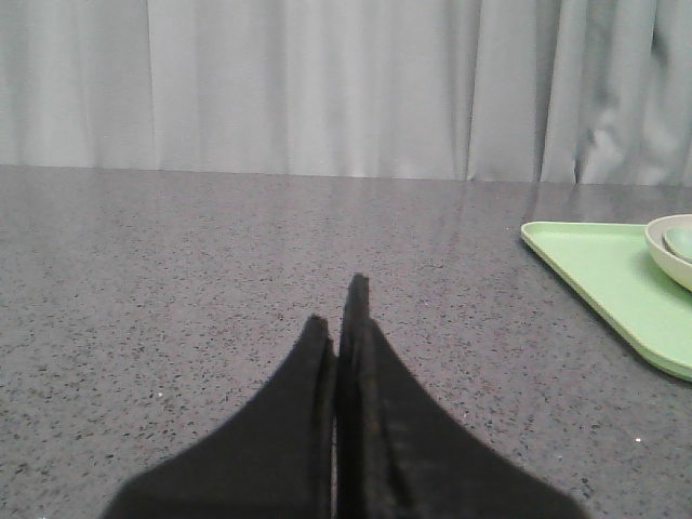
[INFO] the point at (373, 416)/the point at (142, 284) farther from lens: the point at (142, 284)
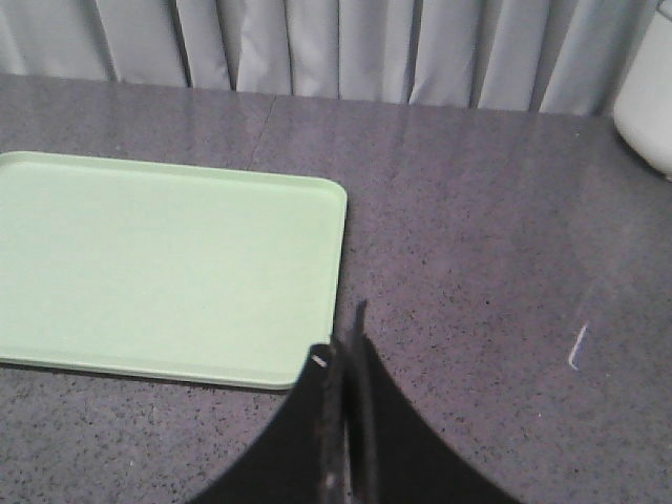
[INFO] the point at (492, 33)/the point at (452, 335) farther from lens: the point at (492, 33)
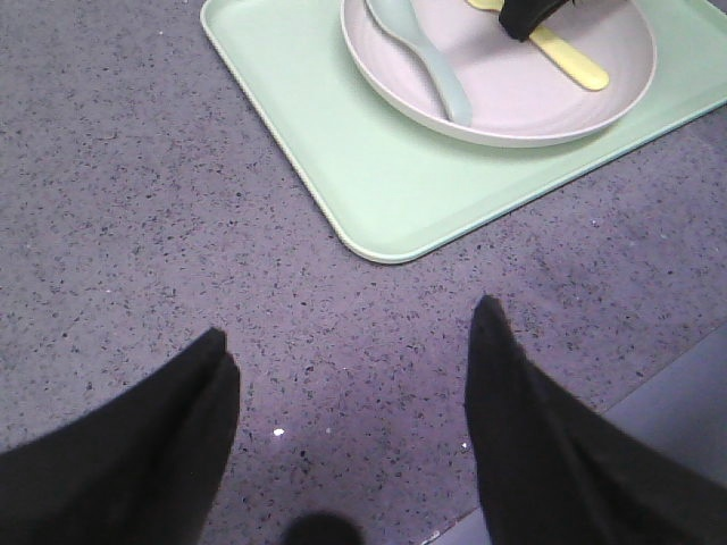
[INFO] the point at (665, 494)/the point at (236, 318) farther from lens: the point at (236, 318)
